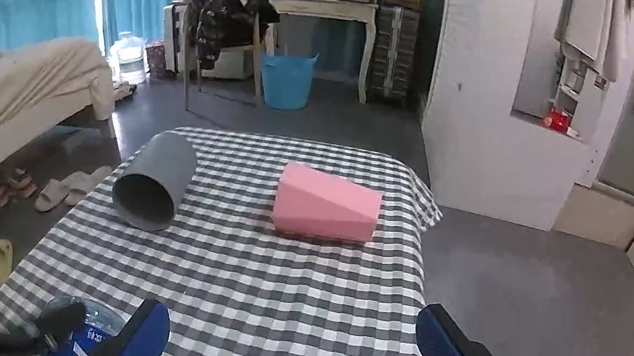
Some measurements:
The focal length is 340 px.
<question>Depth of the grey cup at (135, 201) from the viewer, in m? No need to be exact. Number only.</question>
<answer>0.34</answer>
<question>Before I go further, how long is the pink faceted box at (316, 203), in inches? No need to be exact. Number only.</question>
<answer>4</answer>
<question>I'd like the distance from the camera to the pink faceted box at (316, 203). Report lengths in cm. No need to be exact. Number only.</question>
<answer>31</answer>
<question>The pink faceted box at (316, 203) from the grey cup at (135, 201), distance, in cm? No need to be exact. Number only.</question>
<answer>20</answer>
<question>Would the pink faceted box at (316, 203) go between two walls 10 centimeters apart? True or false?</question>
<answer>true</answer>
